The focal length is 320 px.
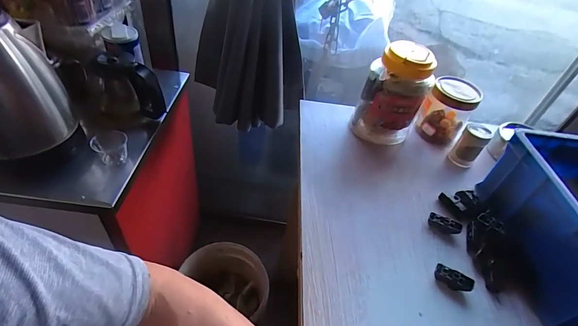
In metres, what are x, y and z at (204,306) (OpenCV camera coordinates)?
(-0.081, 0.137, 0.302)

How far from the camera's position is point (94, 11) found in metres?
0.593

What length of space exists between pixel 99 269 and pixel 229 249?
0.743 meters

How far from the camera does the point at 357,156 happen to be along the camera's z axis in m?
0.580

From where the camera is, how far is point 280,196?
1.362 m

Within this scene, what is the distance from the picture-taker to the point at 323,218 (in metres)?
0.471

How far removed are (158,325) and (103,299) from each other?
0.213ft

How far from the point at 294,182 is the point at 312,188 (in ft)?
2.808

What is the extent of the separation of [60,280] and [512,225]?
1.773 ft

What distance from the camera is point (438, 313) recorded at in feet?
1.282

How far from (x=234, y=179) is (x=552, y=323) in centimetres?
112.8

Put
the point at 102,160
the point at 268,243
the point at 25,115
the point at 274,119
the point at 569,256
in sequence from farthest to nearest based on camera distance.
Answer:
the point at 268,243, the point at 274,119, the point at 102,160, the point at 25,115, the point at 569,256

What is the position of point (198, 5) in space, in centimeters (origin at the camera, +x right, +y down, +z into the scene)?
(-25.1, -43.7, 87.9)

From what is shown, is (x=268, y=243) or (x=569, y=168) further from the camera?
(x=268, y=243)

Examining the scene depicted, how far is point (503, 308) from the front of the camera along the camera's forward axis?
405 mm

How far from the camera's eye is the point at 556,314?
38.0 centimetres

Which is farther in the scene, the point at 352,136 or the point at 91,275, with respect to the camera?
the point at 352,136

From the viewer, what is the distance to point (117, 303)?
26.7cm

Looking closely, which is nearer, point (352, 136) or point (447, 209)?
point (447, 209)

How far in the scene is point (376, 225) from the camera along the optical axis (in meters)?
0.462

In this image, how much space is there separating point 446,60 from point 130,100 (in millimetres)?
1117

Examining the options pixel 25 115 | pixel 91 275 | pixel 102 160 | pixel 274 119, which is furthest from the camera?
pixel 274 119

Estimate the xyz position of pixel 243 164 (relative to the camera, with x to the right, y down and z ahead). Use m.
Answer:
(-0.198, 0.007, 1.382)
